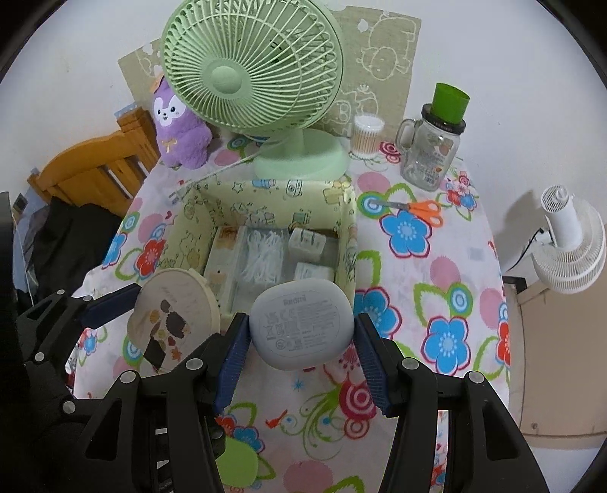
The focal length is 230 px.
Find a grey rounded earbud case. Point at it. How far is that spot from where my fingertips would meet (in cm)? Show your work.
Where the fingertips would meet: at (303, 323), depth ≈ 12.9 cm
Grey rounded earbud case: at (301, 322), depth ≈ 10.7 cm
Ahead = object depth - fingertip depth = 10.7 - 12.9 = -2.2 cm
Right of the fingertips ≈ -0.1 cm
Down from the fingertips ≈ -0.7 cm
Straight-line distance = √(ahead² + right² + down²) = √((-2.2)² + (-0.1)² + (-0.7)²) = 2.3 cm
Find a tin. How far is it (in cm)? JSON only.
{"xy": [173, 306], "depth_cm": 13.8}
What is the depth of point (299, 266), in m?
0.267
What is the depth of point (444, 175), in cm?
31.0
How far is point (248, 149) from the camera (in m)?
0.433
